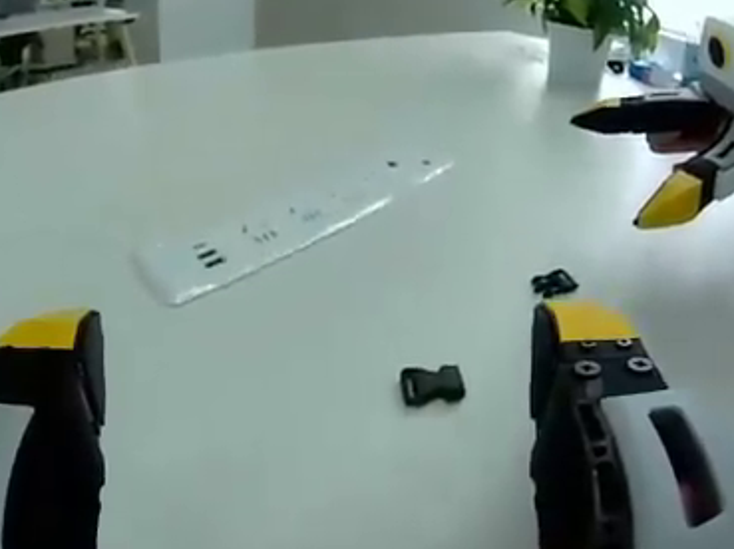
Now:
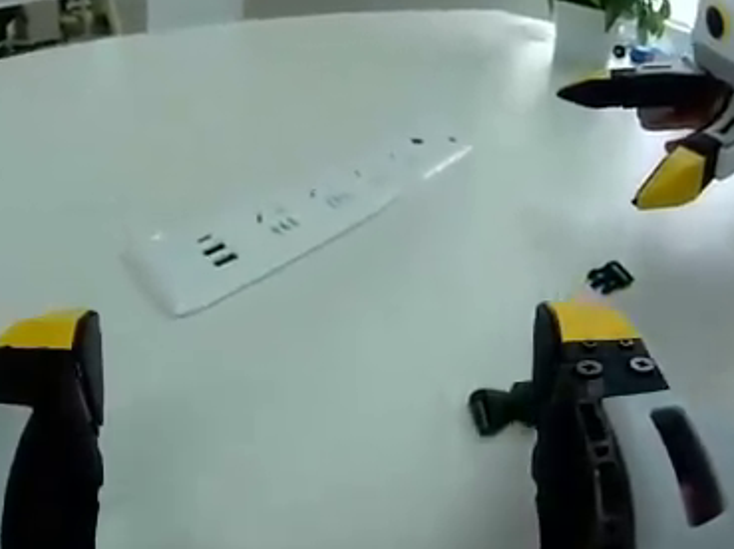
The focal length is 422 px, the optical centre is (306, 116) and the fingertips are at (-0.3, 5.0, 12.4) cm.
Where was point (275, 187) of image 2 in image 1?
[264, 204]
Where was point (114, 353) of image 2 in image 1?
[116, 351]
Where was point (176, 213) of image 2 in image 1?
[175, 225]
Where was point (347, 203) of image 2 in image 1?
[326, 216]
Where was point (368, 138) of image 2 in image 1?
[355, 159]
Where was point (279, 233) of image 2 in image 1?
[262, 242]
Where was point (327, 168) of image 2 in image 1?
[317, 184]
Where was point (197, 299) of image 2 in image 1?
[193, 290]
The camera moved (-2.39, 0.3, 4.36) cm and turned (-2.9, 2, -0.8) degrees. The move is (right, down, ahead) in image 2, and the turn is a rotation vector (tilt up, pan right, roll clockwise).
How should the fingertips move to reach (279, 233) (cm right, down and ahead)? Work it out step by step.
In image 1: (262, 242)
Lens distortion: small
Without the rotation = (262, 242) rotated by (2.9, -2, 0.8) degrees = (246, 219)
Parallax in x = 246 − 279 = -33 px
Pixels from centre = 246 − 306 = -60 px
Depth = (focal length × move right − pixels from centre × move ahead) / parallax = (422 × (-2.39) − (-60) × 4.36) / (-33) = (-1008.58 − (-261.6)) / (-33) = -746.98 / (-33) = 22.6 cm
Right of the camera ≈ -1.5 cm
Down from the camera ≈ 6.5 cm
Offset = (right, down, depth) − fingertips = (-1.5, 6.5, 22.6) − (-0.3, 5.0, 12.4) = (-1.2, 1.5, 10.2) cm
Is that point where the fingertips would close? no
